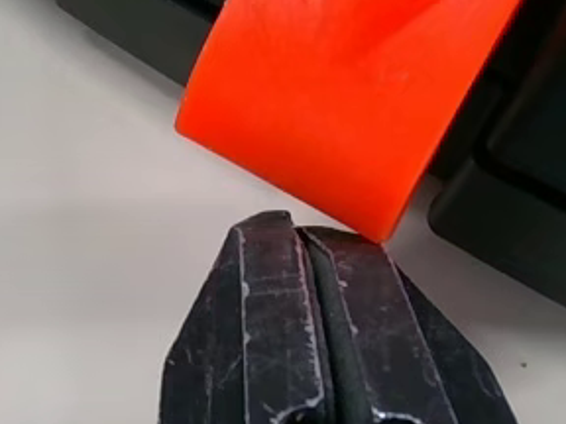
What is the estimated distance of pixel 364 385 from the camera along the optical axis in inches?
2.58

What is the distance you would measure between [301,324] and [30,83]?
0.102 metres

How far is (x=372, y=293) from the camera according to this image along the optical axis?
77 mm

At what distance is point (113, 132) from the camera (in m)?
0.149

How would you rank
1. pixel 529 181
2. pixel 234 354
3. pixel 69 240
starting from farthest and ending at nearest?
pixel 69 240, pixel 529 181, pixel 234 354

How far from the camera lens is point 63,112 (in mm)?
150

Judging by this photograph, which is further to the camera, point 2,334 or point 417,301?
point 2,334

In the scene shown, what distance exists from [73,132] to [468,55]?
0.089 metres

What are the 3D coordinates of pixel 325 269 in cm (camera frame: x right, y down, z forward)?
(0.4, 0.6, 8.2)

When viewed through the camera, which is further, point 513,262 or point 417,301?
point 513,262

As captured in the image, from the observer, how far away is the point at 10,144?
0.146 m

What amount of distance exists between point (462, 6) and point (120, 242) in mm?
79

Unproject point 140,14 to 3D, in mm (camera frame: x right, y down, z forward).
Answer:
(-25, -34, 134)

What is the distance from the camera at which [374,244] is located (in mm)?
87

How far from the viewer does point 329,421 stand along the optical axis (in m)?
0.065

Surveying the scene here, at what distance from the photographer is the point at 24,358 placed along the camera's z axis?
12.7cm

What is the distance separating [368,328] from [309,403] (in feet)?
0.037

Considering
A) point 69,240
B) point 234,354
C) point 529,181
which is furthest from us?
point 69,240

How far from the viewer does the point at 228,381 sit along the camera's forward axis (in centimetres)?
6.6

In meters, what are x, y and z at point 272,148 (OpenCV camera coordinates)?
(-0.001, -0.007, 0.083)

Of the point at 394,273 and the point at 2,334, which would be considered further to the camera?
the point at 2,334
